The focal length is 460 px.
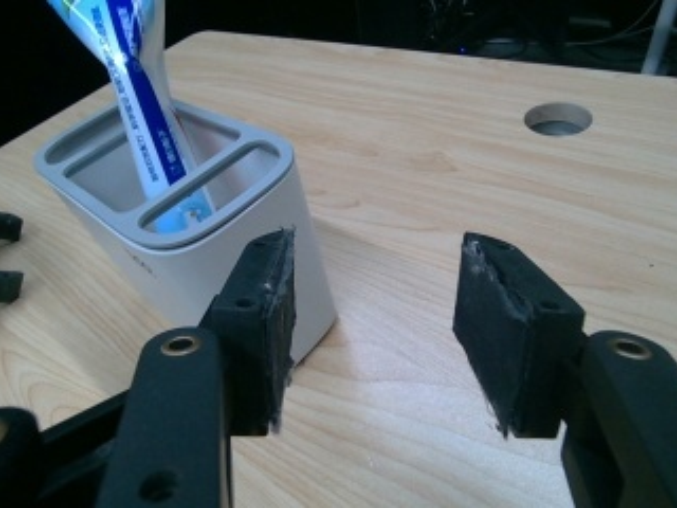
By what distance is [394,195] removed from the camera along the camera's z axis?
0.33 m

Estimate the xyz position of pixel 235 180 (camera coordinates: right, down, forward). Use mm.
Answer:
(-47, -33, 211)

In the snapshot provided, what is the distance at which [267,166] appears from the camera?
0.690 ft

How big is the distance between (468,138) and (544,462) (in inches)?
9.76

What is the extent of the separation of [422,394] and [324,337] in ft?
0.21

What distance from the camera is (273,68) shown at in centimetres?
52.9

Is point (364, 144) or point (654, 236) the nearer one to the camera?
point (654, 236)

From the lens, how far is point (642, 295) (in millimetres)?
241

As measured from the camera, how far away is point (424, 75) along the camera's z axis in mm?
451

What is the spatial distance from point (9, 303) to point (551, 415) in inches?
14.93

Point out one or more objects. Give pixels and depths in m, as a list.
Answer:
- tube (140,117): 0.205 m
- holder (210,240): 0.169 m

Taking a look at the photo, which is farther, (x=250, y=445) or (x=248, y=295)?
(x=250, y=445)

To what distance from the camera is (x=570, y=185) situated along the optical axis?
12.09 inches

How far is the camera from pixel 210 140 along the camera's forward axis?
23.7 cm

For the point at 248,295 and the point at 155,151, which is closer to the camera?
the point at 248,295

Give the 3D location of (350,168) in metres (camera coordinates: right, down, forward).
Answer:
(0.009, -0.068, 0.367)

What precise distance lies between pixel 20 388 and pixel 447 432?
255 mm

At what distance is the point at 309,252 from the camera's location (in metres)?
0.22
